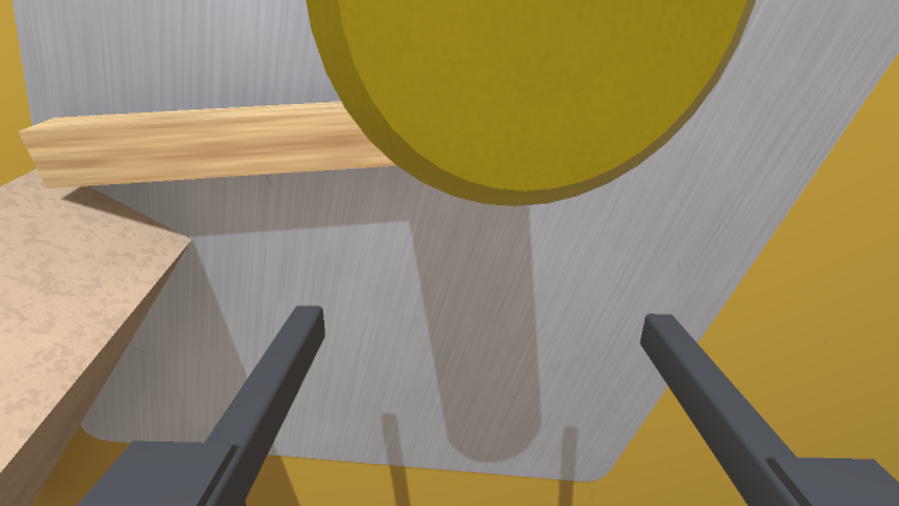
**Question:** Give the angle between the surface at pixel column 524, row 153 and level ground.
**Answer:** around 0°

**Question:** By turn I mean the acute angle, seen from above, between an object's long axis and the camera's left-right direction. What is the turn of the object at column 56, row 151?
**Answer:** around 2°

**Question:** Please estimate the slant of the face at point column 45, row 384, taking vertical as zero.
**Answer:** around 0°

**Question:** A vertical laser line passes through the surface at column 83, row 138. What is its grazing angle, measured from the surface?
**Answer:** around 90°

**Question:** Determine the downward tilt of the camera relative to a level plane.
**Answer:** around 59°

